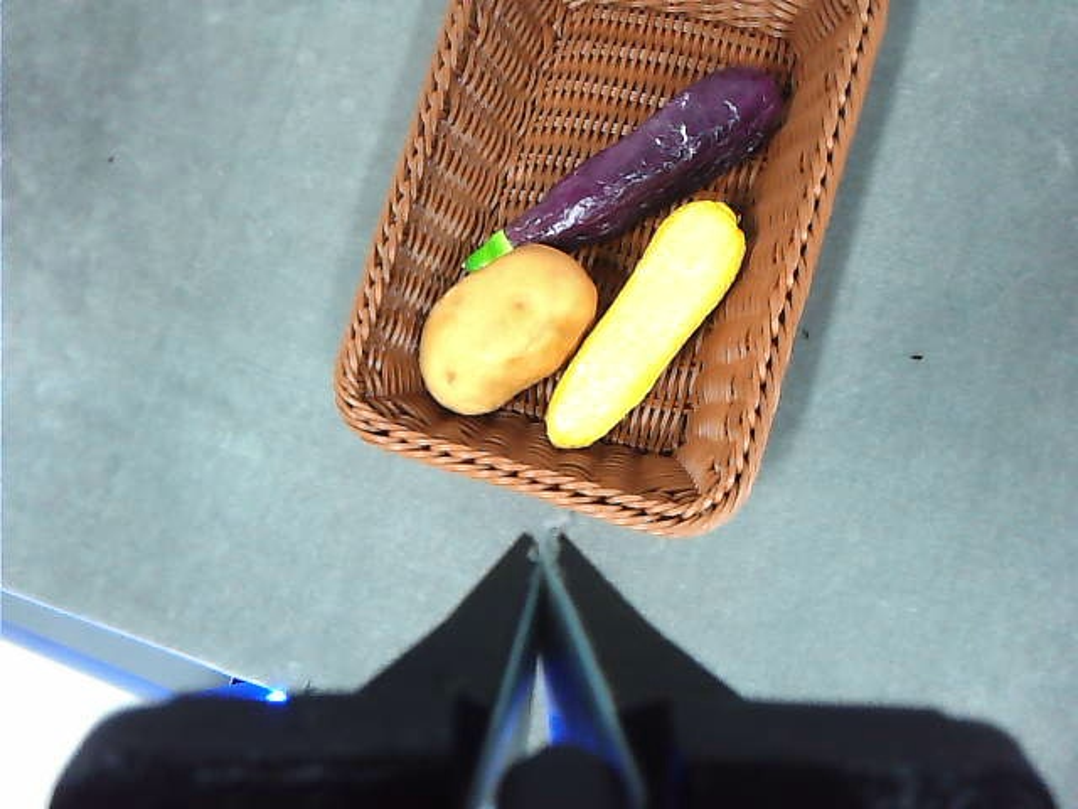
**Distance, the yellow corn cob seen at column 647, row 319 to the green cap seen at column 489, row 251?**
Approximately 8.9 cm.

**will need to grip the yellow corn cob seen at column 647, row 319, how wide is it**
Looks like 3.9 cm.

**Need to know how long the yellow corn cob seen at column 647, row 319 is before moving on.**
I'd guess 13.3 cm.

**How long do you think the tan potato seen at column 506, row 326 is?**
I'd guess 9.1 cm.

